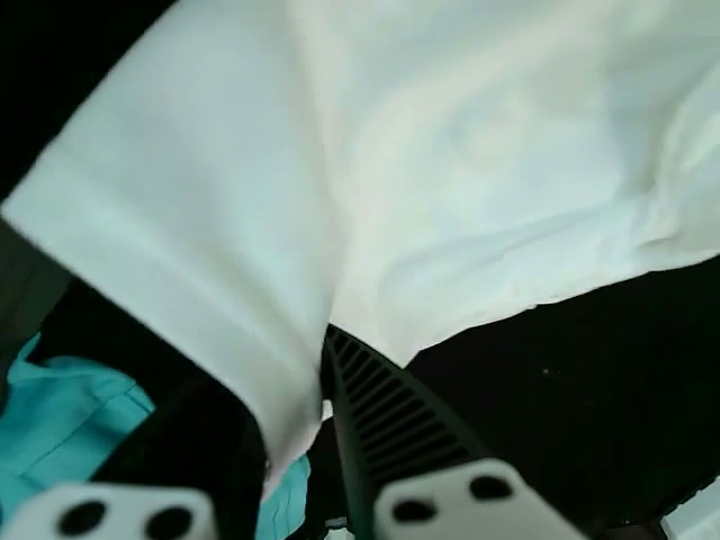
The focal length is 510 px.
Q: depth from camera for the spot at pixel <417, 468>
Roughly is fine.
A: Around 9cm.
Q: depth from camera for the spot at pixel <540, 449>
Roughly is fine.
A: Around 25cm.
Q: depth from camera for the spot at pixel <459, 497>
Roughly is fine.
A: Around 8cm.
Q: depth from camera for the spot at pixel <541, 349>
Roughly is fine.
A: Around 22cm.
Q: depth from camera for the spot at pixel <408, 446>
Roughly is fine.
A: Around 10cm.
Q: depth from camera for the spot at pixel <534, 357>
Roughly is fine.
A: Around 22cm.
